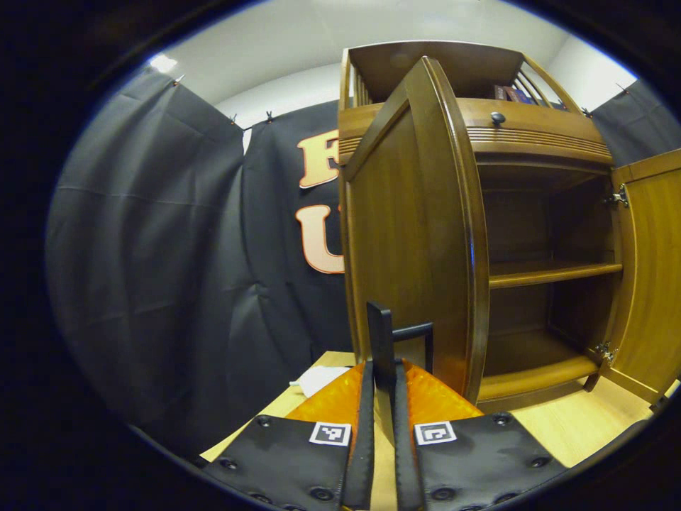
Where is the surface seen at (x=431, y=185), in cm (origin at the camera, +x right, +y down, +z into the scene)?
(5.9, -5.3, 13.5)

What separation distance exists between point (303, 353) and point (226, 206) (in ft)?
2.834

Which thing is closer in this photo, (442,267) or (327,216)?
(442,267)

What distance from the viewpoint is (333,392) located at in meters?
0.094

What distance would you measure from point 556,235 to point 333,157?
928 millimetres

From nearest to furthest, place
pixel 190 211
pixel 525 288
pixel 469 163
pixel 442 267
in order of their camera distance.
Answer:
pixel 469 163
pixel 442 267
pixel 525 288
pixel 190 211

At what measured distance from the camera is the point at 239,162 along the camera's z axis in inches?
40.19

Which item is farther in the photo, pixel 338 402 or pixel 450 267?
pixel 450 267

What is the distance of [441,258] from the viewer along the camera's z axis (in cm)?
13.1

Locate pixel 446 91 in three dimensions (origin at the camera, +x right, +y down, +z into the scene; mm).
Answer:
(69, -137, 109)

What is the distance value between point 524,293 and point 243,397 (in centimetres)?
124.2

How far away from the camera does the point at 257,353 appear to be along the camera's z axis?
90.6 centimetres

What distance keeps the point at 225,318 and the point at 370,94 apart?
46.43 inches

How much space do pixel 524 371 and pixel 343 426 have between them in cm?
54.1

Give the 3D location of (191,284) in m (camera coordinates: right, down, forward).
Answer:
(-0.573, 0.120, 0.724)

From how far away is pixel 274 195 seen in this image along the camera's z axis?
1055mm

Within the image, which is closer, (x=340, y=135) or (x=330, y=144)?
(x=340, y=135)

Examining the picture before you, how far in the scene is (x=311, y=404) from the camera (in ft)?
0.270

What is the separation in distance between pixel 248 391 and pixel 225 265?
65.4cm

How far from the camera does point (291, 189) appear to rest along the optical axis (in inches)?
39.50

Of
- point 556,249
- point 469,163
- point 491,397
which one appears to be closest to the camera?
point 469,163

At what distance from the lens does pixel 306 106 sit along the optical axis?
1.015 m

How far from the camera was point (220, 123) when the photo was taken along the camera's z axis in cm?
86.0
